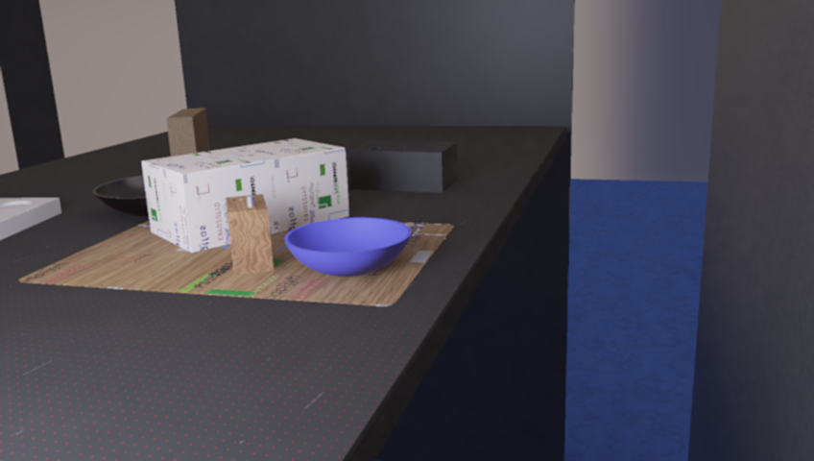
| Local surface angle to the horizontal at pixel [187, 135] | 90 degrees |
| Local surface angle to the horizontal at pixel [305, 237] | 60 degrees |
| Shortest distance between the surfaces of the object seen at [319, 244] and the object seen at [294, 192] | 101 millimeters |
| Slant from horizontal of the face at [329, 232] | 58 degrees |
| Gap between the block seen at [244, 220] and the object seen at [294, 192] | 35 millimeters |
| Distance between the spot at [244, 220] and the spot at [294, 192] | 158 millimeters |
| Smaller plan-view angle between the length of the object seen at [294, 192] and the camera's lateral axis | 39 degrees |
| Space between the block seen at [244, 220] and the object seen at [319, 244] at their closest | 14 millimeters |
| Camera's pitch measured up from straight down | 74 degrees |
